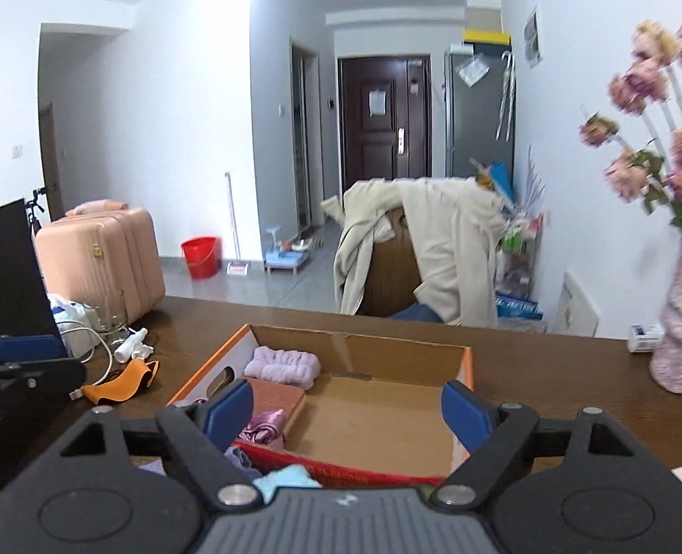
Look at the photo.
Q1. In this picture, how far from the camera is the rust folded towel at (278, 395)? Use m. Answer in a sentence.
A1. The depth is 0.45 m.

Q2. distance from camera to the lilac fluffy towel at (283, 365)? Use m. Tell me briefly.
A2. Estimated at 0.51 m.

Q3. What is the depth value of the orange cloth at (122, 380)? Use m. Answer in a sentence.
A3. The orange cloth at (122, 380) sits about 0.51 m away.

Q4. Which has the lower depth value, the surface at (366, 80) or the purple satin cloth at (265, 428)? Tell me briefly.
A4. Closer: the purple satin cloth at (265, 428)

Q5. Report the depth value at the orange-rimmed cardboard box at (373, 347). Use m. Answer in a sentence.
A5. I'd say 0.51 m.

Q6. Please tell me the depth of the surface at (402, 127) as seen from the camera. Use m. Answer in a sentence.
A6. That's 4.36 m.

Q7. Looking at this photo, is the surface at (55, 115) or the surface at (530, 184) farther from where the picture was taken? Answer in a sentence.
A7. The surface at (55, 115) is the more distant one.

